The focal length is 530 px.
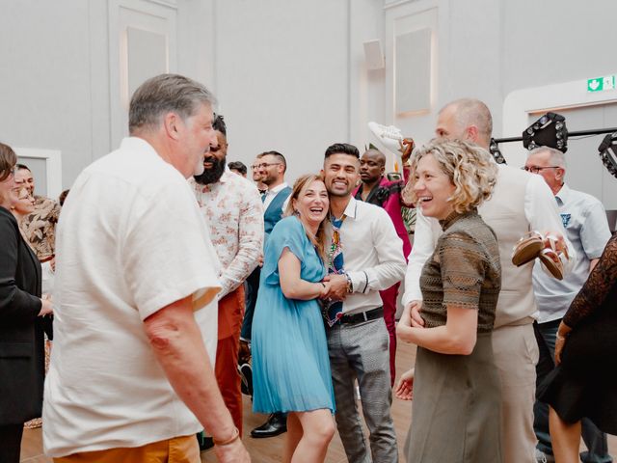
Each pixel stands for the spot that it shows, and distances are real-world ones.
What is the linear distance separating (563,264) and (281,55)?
639 centimetres

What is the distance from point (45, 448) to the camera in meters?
1.22

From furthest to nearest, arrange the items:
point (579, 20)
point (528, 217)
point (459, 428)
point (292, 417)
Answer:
point (579, 20) > point (292, 417) > point (528, 217) > point (459, 428)

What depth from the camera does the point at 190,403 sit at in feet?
3.66

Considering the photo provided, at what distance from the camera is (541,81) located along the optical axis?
5656 mm

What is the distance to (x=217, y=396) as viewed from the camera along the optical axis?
1.14m

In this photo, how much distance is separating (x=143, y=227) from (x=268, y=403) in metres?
1.32

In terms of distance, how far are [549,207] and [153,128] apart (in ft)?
4.78

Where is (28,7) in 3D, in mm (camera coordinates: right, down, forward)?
(-3434, -2748, 6488)

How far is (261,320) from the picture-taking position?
7.41 feet

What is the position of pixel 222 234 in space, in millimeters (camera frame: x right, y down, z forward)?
(-448, 18, 2750)

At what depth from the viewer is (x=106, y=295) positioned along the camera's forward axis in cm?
112

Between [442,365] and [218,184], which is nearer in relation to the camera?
[442,365]

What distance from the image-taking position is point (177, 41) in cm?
786

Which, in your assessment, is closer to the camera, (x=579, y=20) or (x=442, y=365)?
(x=442, y=365)

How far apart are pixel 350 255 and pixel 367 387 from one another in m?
0.61

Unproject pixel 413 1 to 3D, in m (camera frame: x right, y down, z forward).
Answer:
(1.36, -2.98, 6.86)

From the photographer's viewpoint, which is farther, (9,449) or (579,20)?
(579,20)

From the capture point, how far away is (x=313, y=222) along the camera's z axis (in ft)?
8.00

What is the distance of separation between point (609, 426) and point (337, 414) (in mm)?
1095

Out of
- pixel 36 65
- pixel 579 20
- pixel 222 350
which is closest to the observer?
pixel 222 350

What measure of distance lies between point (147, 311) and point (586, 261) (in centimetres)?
291

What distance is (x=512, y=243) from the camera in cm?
196
